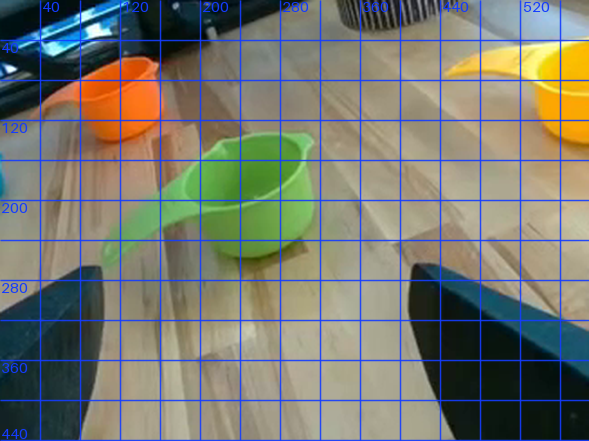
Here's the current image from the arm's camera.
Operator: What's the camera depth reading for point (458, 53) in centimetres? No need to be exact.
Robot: Roughly 51cm.
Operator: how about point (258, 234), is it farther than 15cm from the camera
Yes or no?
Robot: yes
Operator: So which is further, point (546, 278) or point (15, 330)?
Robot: Point (546, 278) sits farther back.
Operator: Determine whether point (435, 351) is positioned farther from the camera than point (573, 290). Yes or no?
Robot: no
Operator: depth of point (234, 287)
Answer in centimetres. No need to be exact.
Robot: 35cm from the camera.
